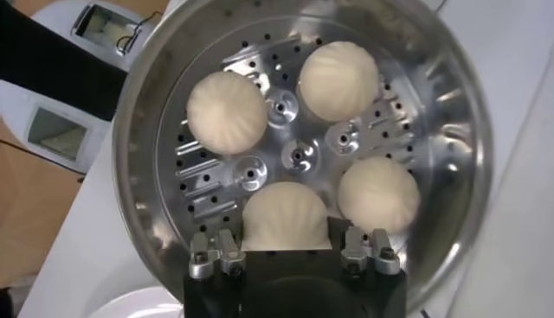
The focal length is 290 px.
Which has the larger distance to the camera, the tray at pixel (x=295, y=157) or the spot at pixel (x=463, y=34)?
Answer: Depth comparison of the tray at pixel (x=295, y=157) and the spot at pixel (x=463, y=34): the farther is the spot at pixel (x=463, y=34).
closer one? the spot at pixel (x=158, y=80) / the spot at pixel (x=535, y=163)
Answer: Depth-wise, of the spot at pixel (x=158, y=80) and the spot at pixel (x=535, y=163), the nearer is the spot at pixel (x=158, y=80).
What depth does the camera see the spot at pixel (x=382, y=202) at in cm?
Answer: The z-distance from the camera to the spot at pixel (x=382, y=202) is 25.2 cm.
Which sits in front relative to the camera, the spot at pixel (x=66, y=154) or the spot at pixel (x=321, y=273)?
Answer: Looking at the spot at pixel (x=66, y=154) and the spot at pixel (x=321, y=273), what sits nearer the lens is the spot at pixel (x=321, y=273).
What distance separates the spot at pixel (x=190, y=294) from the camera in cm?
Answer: In this image, the depth of the spot at pixel (x=190, y=294) is roughly 13.1 cm.
